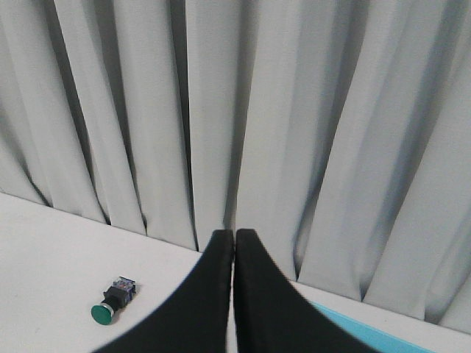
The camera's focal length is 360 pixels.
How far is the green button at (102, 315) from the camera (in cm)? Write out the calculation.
Actual size ≈ 3.1 cm
Endpoints: (92, 315), (110, 315)
Size in pixels = 110 - 92 = 18 px
Depth = focal length × actual size / size in pixels = 360 × 3.1 / 18 = 62.0 cm
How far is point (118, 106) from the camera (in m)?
0.62
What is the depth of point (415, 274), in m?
0.56
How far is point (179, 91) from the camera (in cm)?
56.2
